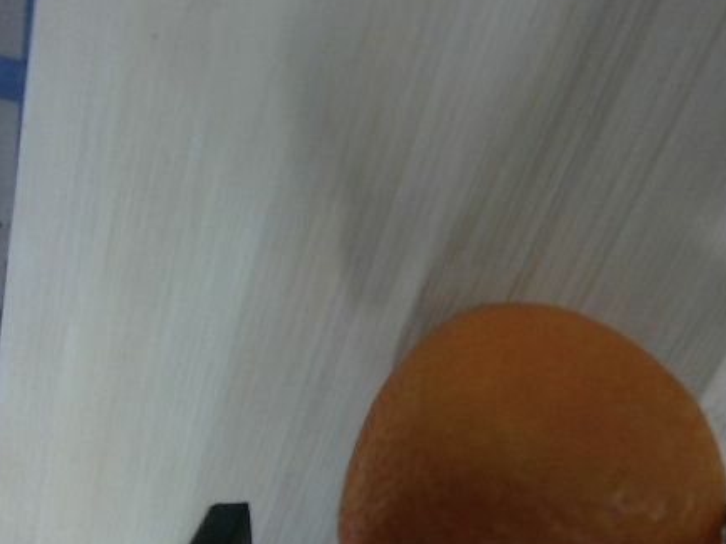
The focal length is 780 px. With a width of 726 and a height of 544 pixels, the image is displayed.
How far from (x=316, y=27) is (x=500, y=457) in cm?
8.8

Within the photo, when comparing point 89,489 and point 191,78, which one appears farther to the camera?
point 89,489

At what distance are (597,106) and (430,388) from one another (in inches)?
2.60

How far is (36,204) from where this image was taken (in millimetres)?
176

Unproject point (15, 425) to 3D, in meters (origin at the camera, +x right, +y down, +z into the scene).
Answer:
(-0.089, 0.039, 0.208)

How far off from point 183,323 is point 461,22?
0.094m

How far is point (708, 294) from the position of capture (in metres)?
0.173

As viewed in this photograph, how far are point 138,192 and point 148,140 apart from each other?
0.041ft

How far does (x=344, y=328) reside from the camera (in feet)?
0.604

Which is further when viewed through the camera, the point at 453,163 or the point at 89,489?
the point at 89,489

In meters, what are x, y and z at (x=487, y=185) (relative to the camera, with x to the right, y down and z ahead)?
(0.026, -0.018, 0.164)

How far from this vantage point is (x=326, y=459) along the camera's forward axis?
20.4cm

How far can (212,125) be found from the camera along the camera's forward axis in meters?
0.163

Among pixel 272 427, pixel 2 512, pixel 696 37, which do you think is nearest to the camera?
pixel 696 37

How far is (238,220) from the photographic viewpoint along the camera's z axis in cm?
17.3

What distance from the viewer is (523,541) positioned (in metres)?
0.130

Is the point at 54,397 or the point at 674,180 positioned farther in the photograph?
the point at 54,397

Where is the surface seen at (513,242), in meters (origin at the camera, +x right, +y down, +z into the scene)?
(0.033, -0.006, 0.170)

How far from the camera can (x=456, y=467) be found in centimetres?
13.6

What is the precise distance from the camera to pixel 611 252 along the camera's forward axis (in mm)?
169

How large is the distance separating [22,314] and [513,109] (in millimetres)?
124

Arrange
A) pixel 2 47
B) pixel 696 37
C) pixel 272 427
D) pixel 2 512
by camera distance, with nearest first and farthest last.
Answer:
pixel 696 37 → pixel 2 47 → pixel 272 427 → pixel 2 512

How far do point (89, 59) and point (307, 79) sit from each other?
0.044 meters
